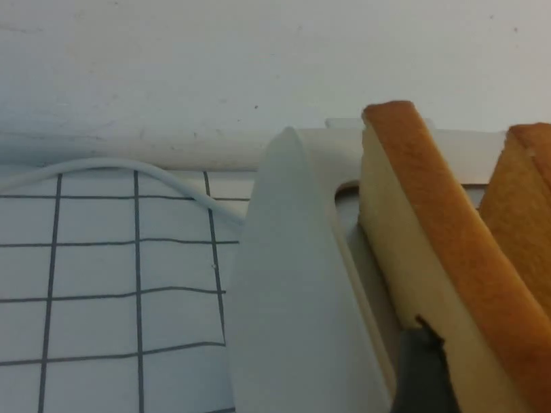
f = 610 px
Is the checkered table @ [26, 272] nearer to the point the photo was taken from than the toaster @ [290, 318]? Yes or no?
no
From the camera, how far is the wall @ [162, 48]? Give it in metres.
0.399 metres
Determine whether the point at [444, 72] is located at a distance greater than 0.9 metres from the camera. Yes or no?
no
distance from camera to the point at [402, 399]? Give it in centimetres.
8.8 centimetres
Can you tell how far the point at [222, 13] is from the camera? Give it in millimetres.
383 millimetres
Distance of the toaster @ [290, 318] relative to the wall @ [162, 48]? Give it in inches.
9.4 inches
